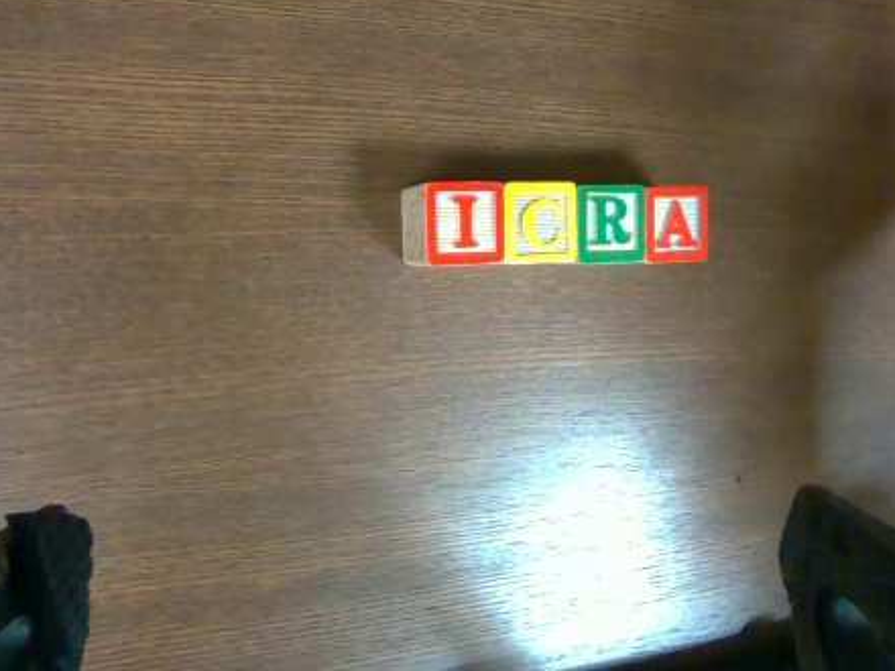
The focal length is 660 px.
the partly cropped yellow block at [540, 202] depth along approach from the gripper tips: 16.7 centimeters
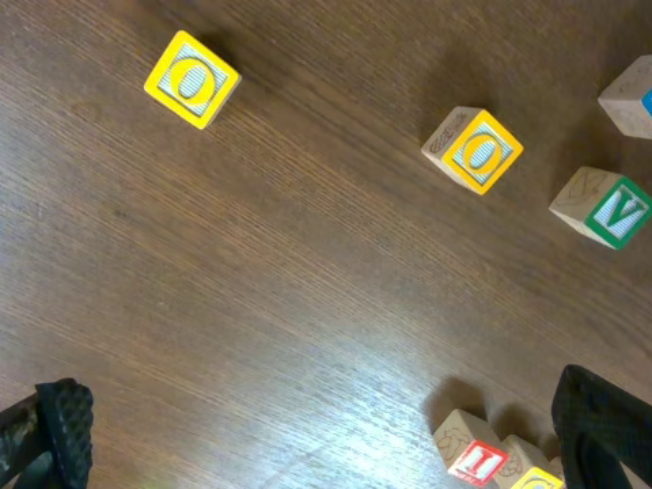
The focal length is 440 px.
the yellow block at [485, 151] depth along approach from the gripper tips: 14.1 centimeters
